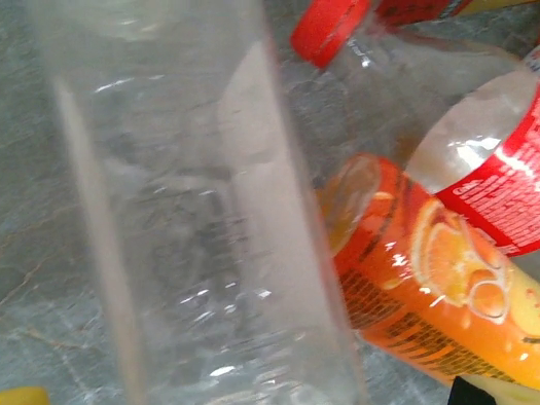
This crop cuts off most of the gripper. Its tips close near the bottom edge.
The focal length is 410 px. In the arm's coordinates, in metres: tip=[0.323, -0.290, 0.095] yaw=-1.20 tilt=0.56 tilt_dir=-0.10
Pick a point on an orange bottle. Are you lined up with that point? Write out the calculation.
Orange bottle: at (433, 298)
Spot straight below the gripper: (198, 338)
Offset right in the picture ~ 0.066 m
Offset up in the picture ~ 0.019 m
Picture right, in the arm's axes = (cos(yaw), sin(yaw)) = (cos(-1.20), sin(-1.20)) = (0.362, -0.932)
Picture up, in the arm's axes = (-sin(yaw), cos(yaw)) = (0.932, 0.362)
Move = offset right * picture right + offset up * picture up = 0.066 * (0.362, -0.932) + 0.019 * (0.932, 0.362) = (0.042, -0.055) m
New position = tip + move = (0.323, -0.290) + (0.042, -0.055) = (0.365, -0.345) m
Length of the move = sqrt(0.042**2 + (-0.055)**2) = 0.069 m
Lined up (within 0.02 m)? 0.069 >= 0.02, so no
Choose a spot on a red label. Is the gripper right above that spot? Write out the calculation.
Red label: at (515, 175)
Spot straight below the gripper: (198, 338)
Offset right in the picture ~ 0.105 m
Offset up in the picture ~ 0.061 m
Picture right, in the arm's axes = (cos(yaw), sin(yaw)) = (cos(-1.20), sin(-1.20)) = (0.362, -0.932)
Picture up, in the arm's axes = (-sin(yaw), cos(yaw)) = (0.932, 0.362)
Move = offset right * picture right + offset up * picture up = 0.105 * (0.362, -0.932) + 0.061 * (0.932, 0.362) = (0.095, -0.076) m
New position = tip + move = (0.323, -0.290) + (0.095, -0.076) = (0.418, -0.366) m
Length of the move = sqrt(0.095**2 + (-0.076)**2) = 0.122 m
Lined up (within 0.02 m)? 0.122 >= 0.02, so no
